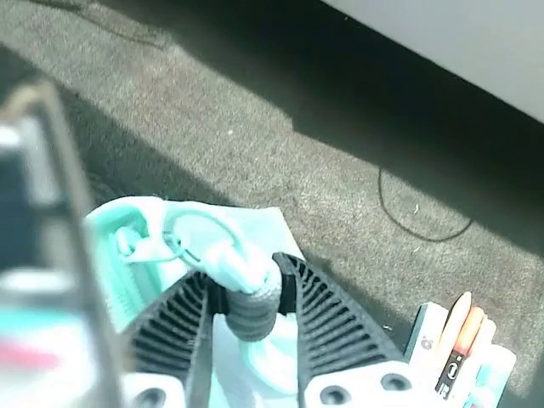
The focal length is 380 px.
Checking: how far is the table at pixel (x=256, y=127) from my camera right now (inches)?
14.8 inches.

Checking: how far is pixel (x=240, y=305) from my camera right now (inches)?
4.7 inches.

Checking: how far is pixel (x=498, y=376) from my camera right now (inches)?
11.5 inches.

